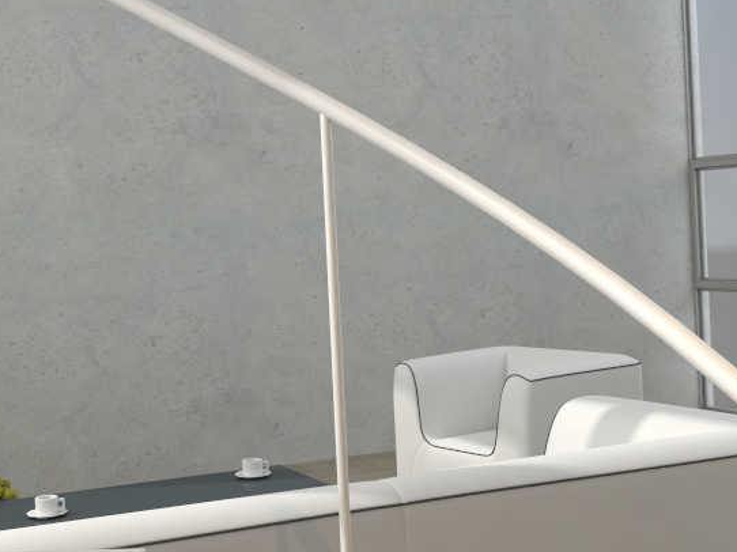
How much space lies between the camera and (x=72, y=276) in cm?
609

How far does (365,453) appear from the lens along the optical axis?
6.90 metres

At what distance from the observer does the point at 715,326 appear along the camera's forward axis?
791cm

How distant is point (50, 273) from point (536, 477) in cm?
376

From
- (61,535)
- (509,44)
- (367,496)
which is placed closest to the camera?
(61,535)

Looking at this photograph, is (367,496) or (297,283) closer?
(367,496)

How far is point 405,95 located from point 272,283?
1.36 metres

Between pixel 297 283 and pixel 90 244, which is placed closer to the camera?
pixel 90 244

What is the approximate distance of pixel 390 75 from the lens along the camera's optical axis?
22.8 ft

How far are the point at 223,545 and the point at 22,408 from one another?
12.3ft

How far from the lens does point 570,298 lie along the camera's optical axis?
7.55m

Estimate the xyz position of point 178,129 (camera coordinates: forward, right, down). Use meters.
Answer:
(6.35, -1.01, -0.78)

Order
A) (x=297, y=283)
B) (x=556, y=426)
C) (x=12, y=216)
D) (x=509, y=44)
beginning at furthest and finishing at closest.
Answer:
(x=509, y=44)
(x=297, y=283)
(x=12, y=216)
(x=556, y=426)

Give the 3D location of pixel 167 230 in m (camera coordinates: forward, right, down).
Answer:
(6.32, -1.06, -0.24)

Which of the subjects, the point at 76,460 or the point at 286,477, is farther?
the point at 76,460

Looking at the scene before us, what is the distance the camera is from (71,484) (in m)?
6.10

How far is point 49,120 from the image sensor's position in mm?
6019

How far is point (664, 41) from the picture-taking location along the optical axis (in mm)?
7862

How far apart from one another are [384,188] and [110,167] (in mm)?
1614

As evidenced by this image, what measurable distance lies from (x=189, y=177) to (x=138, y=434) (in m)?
1.39

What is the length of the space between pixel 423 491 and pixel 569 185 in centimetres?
500

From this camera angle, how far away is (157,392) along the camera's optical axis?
631 cm

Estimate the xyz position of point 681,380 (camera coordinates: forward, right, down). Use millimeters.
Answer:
(7962, 1991, 662)
